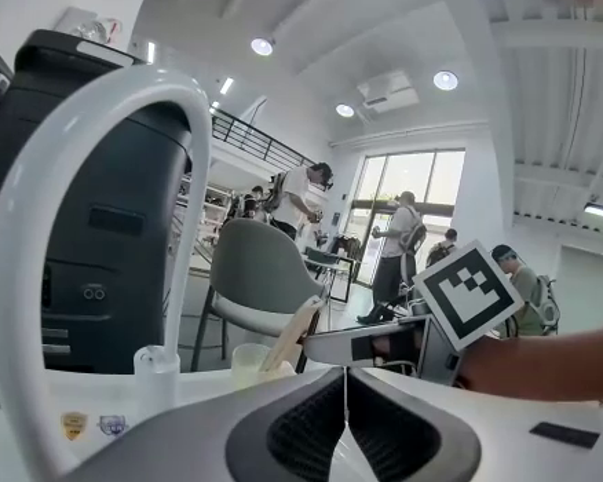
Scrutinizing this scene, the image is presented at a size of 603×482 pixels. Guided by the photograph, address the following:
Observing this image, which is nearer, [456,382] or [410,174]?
[456,382]

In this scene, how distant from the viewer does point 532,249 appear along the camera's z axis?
2.398 meters

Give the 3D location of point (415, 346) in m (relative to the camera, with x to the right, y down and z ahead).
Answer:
(0.088, 0.083, 0.135)

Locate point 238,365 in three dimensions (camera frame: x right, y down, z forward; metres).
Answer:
(-0.101, 0.184, 0.282)

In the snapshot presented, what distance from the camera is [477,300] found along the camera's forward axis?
0.108m

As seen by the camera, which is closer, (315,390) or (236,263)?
(315,390)

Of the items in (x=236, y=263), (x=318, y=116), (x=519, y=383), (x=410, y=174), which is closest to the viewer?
(x=519, y=383)

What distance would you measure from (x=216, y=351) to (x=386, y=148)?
633.3cm

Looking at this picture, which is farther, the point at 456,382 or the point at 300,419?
the point at 456,382

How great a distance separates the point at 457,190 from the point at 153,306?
516.1 centimetres

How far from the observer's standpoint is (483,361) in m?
0.107

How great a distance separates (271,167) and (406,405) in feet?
20.493

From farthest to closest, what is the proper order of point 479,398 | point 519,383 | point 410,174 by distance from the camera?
point 410,174 > point 519,383 > point 479,398

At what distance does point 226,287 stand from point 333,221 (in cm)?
601.3

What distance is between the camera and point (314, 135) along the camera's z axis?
637.8cm

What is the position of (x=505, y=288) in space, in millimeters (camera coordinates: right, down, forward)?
(143, 31, 101)

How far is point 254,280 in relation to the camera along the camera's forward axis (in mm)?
648

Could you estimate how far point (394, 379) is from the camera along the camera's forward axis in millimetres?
75

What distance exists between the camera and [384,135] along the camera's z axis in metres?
5.278

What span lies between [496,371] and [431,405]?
0.411ft

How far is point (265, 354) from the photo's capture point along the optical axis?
32.7 centimetres

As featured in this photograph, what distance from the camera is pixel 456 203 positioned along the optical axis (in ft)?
12.298

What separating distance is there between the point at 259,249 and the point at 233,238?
0.303ft
